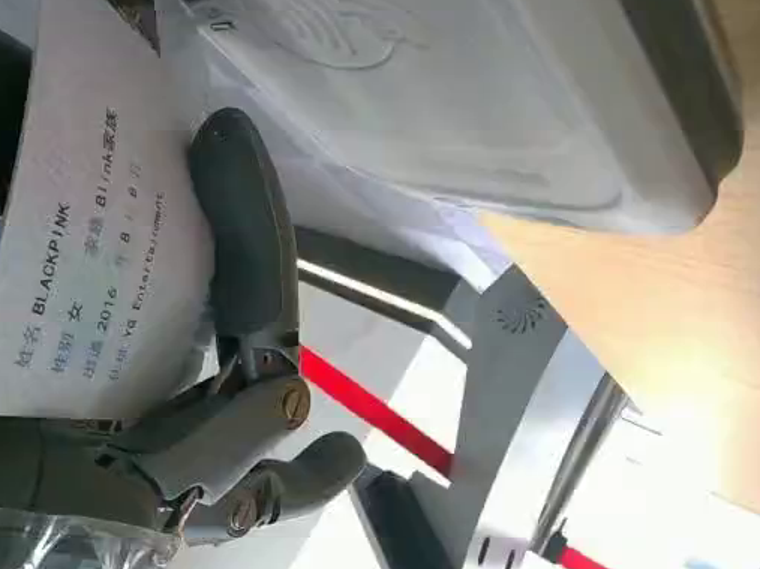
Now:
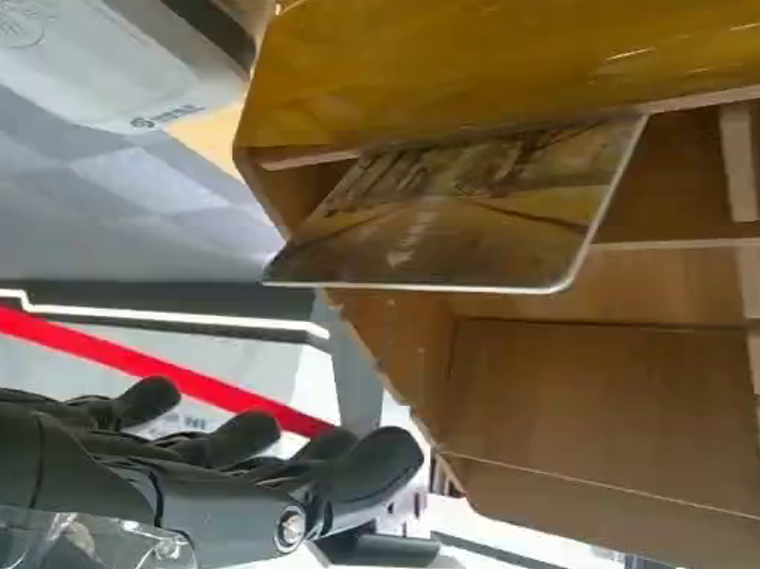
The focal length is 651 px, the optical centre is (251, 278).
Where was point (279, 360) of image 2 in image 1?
[395, 343]
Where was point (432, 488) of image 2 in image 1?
[530, 549]
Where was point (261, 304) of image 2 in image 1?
[397, 280]
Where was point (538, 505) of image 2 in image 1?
out of view
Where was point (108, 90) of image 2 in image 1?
[441, 160]
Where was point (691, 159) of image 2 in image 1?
out of view
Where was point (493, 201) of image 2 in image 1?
out of view
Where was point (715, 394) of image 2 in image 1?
out of view
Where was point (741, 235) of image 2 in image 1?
out of view
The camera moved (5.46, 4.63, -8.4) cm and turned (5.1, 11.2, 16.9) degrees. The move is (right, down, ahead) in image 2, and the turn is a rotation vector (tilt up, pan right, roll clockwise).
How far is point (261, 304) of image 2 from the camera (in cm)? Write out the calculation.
Match in image 1: (397, 280)
Lens distortion: small
Corrected for the turn = (397, 280) rotated by (-5.1, -11.2, -16.9) degrees = (272, 313)
Disparity in x = 272 − 261 = 11 px
Pixels from centre = 272 − 251 = 21 px
Depth = (focal length × move right − pixels from centre × move ahead) / disparity = (651 × 5.46 − 21 × (-8.4)) / 11 = (3554.46 − (-176.4)) / 11 = 3730.86 / 11 = 339.2 cm
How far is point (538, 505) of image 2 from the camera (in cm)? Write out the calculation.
Match in image 1: out of view, so can't triangulate
Depth by eye ≈ 22.5 cm
